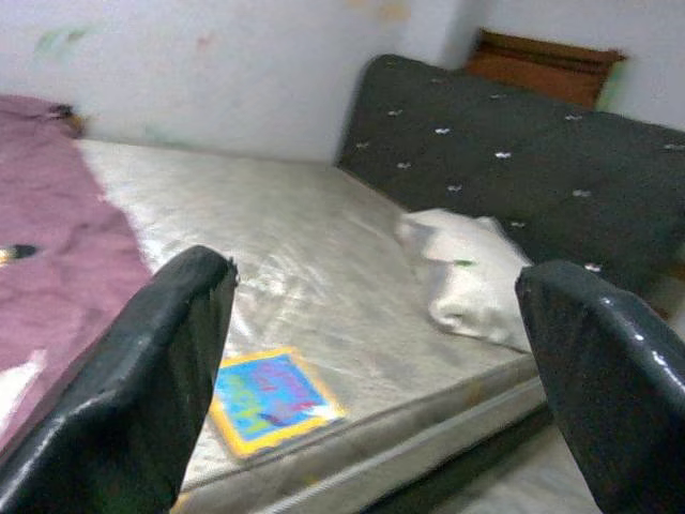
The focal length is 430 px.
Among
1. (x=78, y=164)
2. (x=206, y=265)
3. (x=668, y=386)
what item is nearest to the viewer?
(x=668, y=386)

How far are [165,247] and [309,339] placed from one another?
390 millimetres

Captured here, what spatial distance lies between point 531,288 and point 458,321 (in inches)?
36.41

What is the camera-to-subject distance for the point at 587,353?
75 millimetres

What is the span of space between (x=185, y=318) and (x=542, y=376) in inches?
2.89

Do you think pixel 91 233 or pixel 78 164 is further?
pixel 78 164

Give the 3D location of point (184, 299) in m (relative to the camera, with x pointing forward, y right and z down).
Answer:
(0.072, -0.026, 0.008)

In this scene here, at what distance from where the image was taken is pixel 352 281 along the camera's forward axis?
3.504 feet

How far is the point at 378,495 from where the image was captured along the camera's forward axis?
2.414 feet

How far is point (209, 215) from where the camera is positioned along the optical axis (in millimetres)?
1161

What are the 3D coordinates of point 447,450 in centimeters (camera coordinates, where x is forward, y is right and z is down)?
(84.3, 20.4, 38.1)

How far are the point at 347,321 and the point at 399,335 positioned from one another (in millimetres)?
115

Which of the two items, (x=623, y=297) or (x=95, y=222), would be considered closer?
(x=623, y=297)

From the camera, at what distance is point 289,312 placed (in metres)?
0.862

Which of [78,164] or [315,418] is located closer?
[315,418]

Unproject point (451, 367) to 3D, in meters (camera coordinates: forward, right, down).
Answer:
(0.860, 0.215, 0.226)

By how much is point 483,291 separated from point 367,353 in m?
0.324

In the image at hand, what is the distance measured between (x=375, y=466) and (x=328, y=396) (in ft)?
0.414

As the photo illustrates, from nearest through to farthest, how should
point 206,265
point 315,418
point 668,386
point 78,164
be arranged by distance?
point 668,386 < point 206,265 < point 315,418 < point 78,164

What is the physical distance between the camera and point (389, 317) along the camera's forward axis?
963 millimetres

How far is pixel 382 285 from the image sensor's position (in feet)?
3.610

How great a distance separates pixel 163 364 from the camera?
0.063 metres

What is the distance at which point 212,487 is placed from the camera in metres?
0.504
